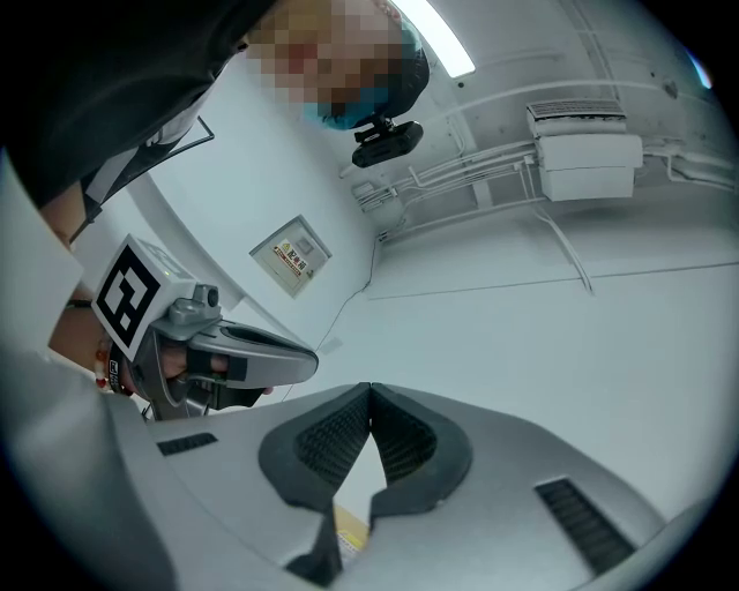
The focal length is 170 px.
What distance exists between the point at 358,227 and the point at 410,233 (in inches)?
24.17

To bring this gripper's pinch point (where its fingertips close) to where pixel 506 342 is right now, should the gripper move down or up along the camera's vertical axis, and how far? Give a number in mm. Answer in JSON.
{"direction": "down", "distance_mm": 189}

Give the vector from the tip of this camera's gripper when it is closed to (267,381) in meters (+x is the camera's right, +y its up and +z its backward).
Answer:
(-0.074, -0.015, -0.009)

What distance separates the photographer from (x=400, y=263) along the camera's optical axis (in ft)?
5.987

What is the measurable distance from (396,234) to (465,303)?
1292 millimetres

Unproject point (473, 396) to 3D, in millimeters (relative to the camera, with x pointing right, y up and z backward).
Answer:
(458, -460, -652)

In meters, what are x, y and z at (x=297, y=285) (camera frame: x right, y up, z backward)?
(-0.579, 0.066, -1.296)

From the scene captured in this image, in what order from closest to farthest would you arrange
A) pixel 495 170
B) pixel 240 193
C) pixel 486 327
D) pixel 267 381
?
pixel 267 381, pixel 486 327, pixel 240 193, pixel 495 170

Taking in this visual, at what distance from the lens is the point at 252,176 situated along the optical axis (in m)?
1.020

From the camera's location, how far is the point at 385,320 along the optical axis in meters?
1.335

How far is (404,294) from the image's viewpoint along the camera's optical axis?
4.668 ft

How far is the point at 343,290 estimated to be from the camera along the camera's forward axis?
1.621 m

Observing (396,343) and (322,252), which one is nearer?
(396,343)

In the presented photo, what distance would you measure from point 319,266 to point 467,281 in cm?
119.1

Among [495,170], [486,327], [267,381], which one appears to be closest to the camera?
[267,381]

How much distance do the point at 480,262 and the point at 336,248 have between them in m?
1.259

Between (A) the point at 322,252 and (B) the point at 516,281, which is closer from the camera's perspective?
(B) the point at 516,281

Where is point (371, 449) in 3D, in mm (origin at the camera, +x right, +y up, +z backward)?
(-3, -761, -687)

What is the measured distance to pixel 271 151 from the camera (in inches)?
44.54

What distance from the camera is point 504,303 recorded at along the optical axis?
0.887 m

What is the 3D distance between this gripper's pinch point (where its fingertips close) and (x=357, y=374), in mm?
1095

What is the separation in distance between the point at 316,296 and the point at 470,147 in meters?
1.931

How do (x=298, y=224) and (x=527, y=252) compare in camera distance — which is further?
(x=298, y=224)

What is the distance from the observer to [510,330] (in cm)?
75.5

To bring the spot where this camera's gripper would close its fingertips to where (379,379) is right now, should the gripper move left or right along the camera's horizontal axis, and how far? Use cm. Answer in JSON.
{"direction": "right", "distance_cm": 5.2}

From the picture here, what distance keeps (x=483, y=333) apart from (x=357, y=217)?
1690 millimetres

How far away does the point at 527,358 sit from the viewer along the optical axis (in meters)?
0.620
